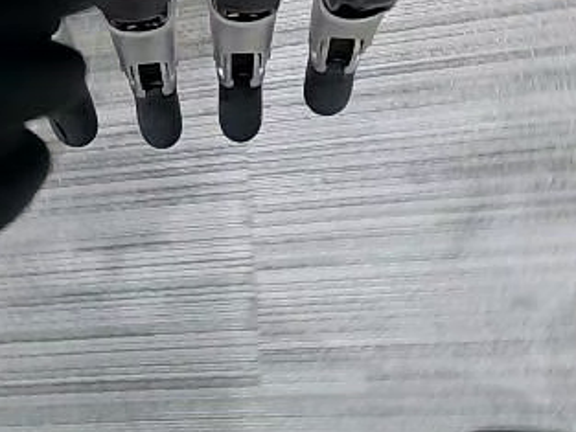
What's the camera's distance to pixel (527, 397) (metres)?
0.580
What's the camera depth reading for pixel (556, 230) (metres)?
0.603
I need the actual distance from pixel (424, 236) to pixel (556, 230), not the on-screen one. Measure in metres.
0.123
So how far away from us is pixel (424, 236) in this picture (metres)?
0.606
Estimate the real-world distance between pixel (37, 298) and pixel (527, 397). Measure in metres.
0.495
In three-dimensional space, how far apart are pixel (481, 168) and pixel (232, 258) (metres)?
0.271
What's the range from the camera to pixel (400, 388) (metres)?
0.585
